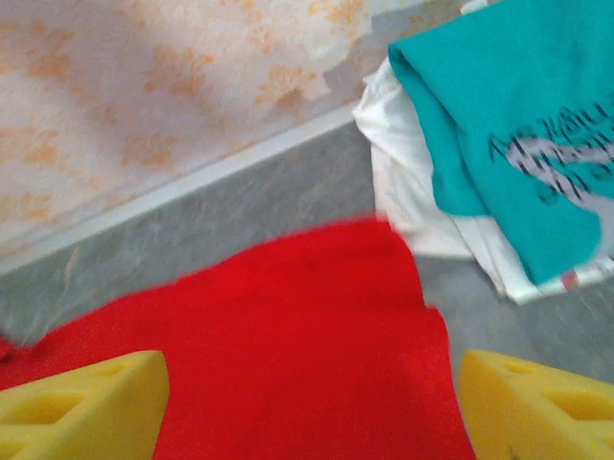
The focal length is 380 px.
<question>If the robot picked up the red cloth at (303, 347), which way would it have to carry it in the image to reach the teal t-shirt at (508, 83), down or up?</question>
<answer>up</answer>
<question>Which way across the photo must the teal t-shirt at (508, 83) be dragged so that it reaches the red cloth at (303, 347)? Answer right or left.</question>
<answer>left</answer>
